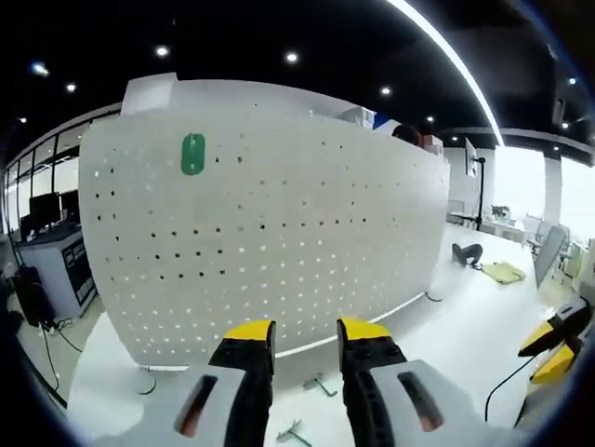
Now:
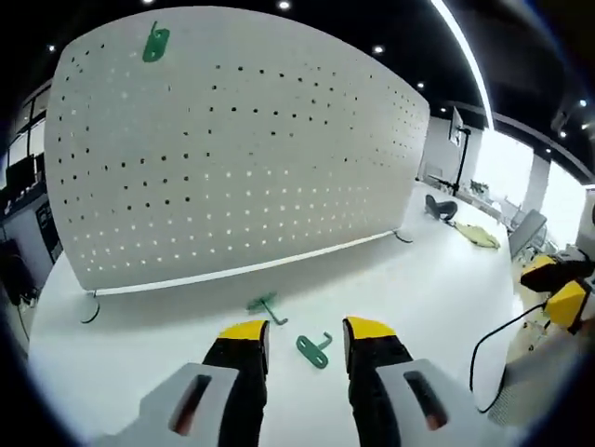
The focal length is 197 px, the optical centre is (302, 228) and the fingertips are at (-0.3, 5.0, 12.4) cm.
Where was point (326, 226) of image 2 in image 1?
[358, 300]
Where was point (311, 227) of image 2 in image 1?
[344, 303]
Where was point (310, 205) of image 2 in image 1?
[342, 283]
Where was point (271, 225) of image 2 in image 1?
[306, 307]
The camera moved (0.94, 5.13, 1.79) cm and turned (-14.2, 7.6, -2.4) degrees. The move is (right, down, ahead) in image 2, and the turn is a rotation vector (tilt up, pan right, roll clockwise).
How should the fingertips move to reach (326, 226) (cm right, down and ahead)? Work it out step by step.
Match in image 1: (358, 300)
Lens distortion: too large to triangulate
Depth ≈ 34.7 cm
Right of the camera ≈ 4.3 cm
Down from the camera ≈ -0.2 cm
Offset = (right, down, depth) - fingertips = (4.3, -0.2, 34.7) - (-0.3, 5.0, 12.4) = (4.6, -5.2, 22.3) cm
Would the fingertips close on that exact spot? no
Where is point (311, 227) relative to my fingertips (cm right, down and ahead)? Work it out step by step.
Match in image 1: (344, 303)
Lens distortion: too large to triangulate
Depth ≈ 32.8 cm
Right of the camera = (x - centre x) × depth / focal length = (311 - 302) × 32.8 / 197 = 1.5 cm
Down from the camera = (y - centre y) × depth / focal length = (227 - 228) × 32.8 / 197 = -0.2 cm
Offset = (right, down, depth) - fingertips = (1.5, -0.2, 32.8) - (-0.3, 5.0, 12.4) = (1.8, -5.2, 20.4) cm
Would the fingertips close on that exact spot? no
